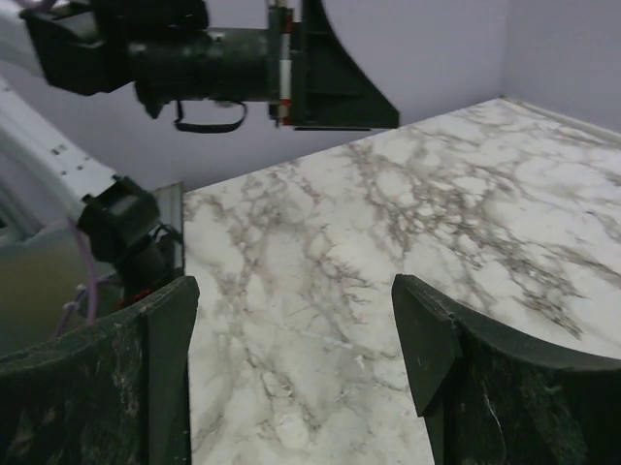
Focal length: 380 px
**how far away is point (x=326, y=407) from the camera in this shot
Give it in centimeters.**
It's 35.3 centimeters away.

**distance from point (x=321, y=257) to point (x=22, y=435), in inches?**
approx 18.3 inches

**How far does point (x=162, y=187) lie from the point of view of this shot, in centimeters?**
About 77.8 centimeters.

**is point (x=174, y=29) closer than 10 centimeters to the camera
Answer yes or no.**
no

